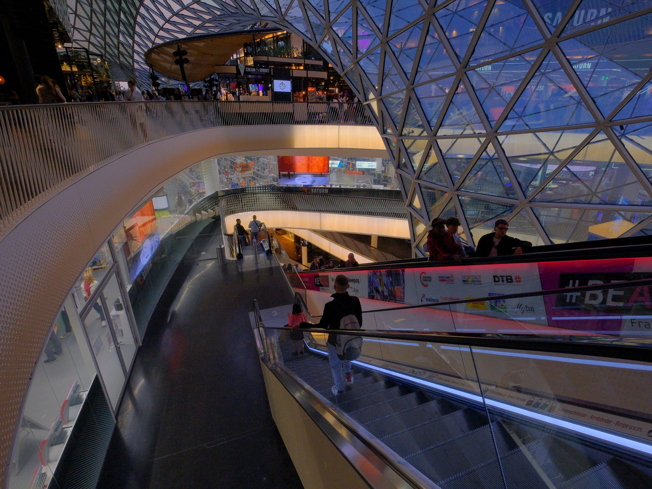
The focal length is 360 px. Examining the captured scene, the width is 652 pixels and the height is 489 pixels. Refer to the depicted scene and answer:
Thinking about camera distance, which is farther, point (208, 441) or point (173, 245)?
point (173, 245)

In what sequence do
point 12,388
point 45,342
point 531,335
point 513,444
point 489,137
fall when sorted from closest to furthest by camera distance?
point 513,444 → point 531,335 → point 12,388 → point 45,342 → point 489,137

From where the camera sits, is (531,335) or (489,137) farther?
(489,137)

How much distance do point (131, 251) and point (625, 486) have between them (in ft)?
35.5

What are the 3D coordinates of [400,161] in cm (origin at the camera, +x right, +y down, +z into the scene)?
(320, -354, 1533)

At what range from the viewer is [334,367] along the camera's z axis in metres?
4.43

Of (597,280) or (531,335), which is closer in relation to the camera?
(531,335)

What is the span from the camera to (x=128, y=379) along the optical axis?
8366 mm

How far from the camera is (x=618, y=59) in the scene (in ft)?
21.4

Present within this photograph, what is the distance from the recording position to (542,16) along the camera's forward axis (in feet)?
24.0

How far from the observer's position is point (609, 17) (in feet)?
21.0

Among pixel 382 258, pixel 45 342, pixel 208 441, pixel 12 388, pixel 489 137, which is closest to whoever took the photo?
pixel 12 388

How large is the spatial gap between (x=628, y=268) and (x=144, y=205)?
11.1 metres

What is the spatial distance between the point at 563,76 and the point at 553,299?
6432 millimetres

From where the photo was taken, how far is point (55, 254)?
515 centimetres

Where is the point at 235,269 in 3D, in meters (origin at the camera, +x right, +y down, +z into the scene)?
(-3.60, 0.99, 14.58)

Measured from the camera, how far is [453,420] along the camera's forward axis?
2799 mm

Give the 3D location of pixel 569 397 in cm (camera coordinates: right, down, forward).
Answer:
(141, 88, 202)

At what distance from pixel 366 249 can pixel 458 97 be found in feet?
59.4

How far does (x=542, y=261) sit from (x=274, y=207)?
22382mm

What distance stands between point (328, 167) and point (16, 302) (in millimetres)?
25433

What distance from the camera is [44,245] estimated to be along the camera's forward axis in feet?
16.0

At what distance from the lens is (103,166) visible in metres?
7.14
